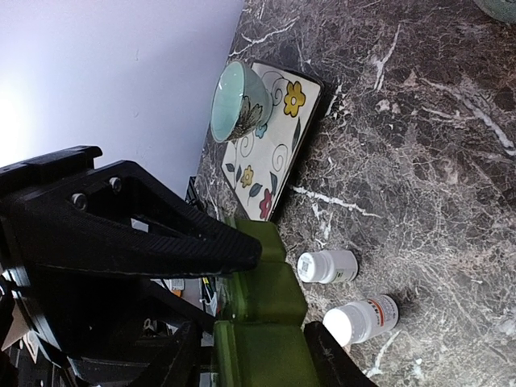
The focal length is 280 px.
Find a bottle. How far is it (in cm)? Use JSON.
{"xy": [323, 266], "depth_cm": 21.6}
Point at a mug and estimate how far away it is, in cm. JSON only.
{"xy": [243, 101], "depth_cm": 32.0}
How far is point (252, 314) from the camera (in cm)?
7.3
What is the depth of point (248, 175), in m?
0.427
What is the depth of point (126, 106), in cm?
62.0
